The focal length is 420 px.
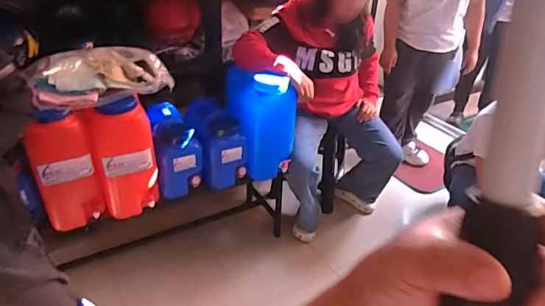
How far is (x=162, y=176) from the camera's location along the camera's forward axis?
4.694ft

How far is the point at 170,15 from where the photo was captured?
1.79m

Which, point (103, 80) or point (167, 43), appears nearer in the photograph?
point (103, 80)

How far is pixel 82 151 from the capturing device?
1.26 metres

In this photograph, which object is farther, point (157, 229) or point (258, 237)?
point (258, 237)

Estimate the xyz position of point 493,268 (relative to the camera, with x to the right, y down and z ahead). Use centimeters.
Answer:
(8.4, 4.4, 15.9)

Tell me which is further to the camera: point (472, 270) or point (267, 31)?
point (267, 31)

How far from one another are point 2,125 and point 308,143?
3.748 feet

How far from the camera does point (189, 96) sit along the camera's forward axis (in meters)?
1.96

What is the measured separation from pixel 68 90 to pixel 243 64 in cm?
61.7

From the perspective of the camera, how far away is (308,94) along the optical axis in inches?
57.35

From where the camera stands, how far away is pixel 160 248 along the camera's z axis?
6.055 feet

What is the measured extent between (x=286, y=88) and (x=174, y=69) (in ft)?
2.28

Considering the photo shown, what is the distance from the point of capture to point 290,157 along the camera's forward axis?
1.61 m

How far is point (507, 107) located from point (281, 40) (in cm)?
154.3

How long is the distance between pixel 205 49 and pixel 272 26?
1.270ft

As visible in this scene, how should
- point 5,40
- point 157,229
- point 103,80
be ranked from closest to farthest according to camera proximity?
1. point 103,80
2. point 5,40
3. point 157,229

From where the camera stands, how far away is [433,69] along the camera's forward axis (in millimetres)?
2134

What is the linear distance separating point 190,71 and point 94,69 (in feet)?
2.38

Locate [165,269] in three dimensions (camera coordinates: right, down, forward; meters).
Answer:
(-0.476, 0.519, 1.857)

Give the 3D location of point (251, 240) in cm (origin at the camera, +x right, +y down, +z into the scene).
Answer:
(-9.7, 40.4, 193.3)

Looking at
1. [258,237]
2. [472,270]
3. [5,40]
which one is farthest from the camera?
[258,237]

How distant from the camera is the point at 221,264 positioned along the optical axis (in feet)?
6.32
